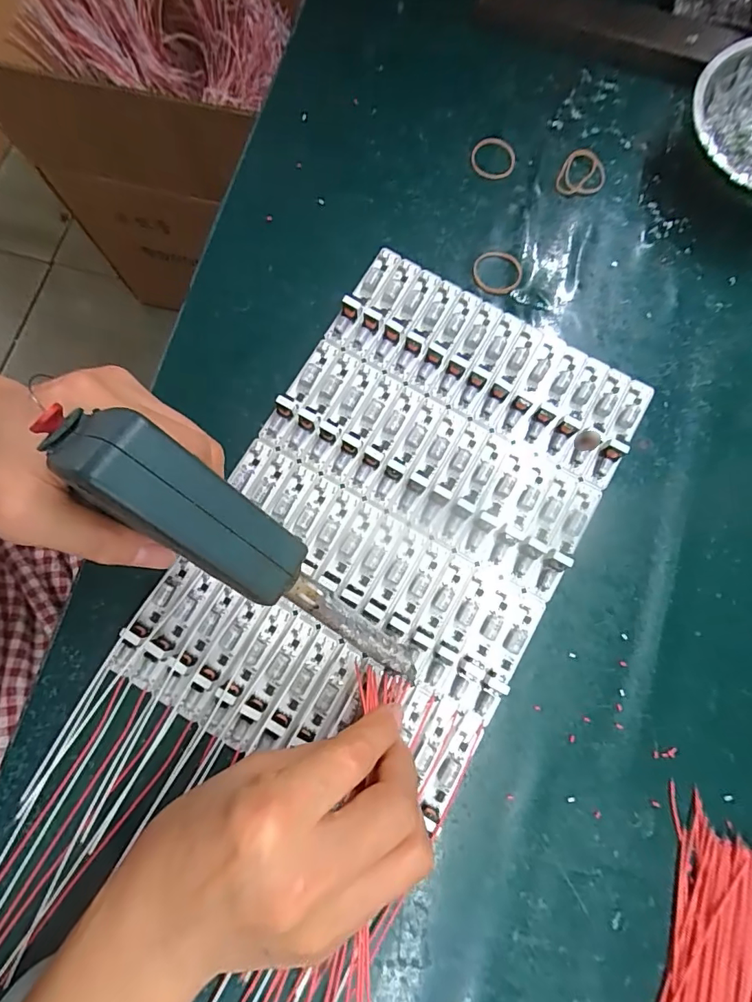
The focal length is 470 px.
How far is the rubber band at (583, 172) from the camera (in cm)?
32.0
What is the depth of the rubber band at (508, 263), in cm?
30.4
